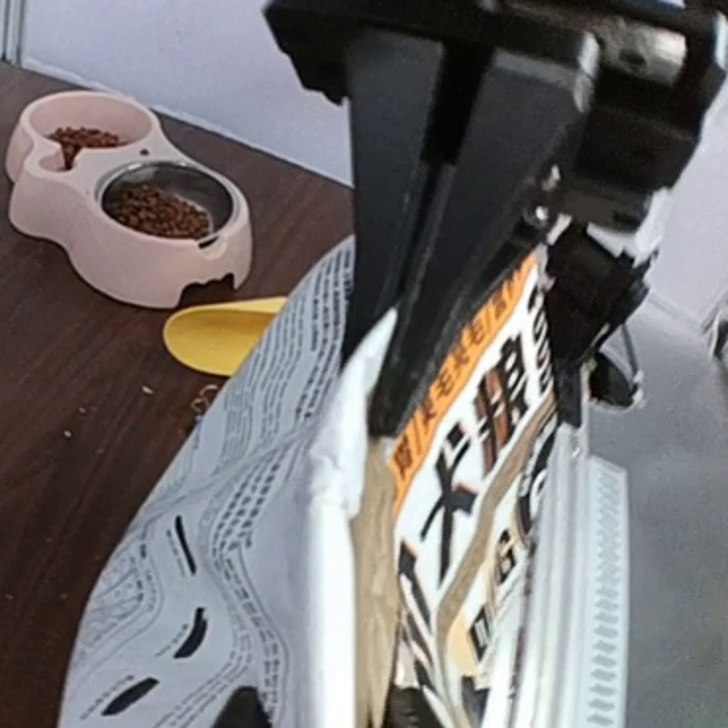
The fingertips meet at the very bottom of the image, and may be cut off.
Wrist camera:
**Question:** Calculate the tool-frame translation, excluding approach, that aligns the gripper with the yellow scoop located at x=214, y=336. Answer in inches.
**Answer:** It's 3.1 inches left and 2.9 inches down.

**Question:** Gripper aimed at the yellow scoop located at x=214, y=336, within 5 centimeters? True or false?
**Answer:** false

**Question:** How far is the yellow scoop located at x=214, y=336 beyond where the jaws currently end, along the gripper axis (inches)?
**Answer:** Looks like 14.1 inches.

